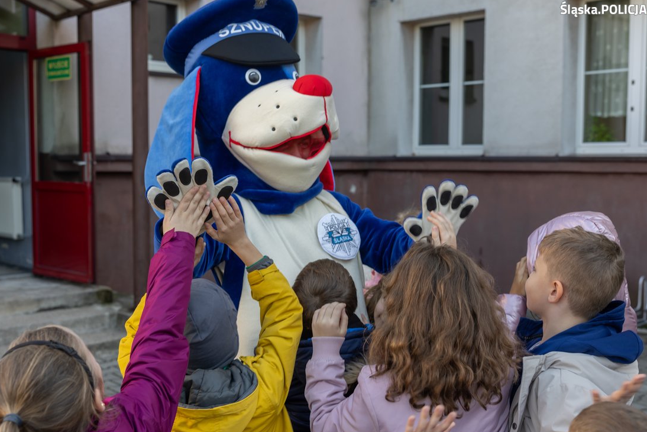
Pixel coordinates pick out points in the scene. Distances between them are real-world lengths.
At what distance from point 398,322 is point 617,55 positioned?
265 inches

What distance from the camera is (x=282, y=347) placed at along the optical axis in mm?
2207

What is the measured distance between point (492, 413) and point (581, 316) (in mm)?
429

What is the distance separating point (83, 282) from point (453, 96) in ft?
16.2

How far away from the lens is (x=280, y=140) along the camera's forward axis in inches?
114

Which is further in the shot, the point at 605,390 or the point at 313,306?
the point at 313,306

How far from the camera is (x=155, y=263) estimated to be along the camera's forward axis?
200 cm

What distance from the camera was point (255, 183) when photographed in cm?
302

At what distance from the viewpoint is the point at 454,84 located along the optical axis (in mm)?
9049

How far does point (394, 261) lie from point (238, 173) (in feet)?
2.54

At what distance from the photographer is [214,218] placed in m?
2.41

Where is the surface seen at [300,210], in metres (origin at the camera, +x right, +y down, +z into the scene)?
(-0.10, -0.02, 3.03)

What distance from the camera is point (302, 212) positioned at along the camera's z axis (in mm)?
3029

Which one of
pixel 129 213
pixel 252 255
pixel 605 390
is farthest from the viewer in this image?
pixel 129 213

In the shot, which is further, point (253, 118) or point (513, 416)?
point (253, 118)

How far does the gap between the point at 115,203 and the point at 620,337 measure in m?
5.91

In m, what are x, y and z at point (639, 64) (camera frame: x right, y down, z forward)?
(3.26, -1.57, 7.47)

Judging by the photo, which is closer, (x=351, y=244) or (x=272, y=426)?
(x=272, y=426)

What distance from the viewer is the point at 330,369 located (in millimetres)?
2168

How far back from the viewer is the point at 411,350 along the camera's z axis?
1.90 m

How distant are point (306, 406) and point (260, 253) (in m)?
0.54

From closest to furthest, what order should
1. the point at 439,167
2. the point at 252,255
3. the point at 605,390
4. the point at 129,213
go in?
the point at 605,390 < the point at 252,255 < the point at 129,213 < the point at 439,167

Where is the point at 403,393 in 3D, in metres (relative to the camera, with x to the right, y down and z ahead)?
(0.21, 0.47, 1.90)
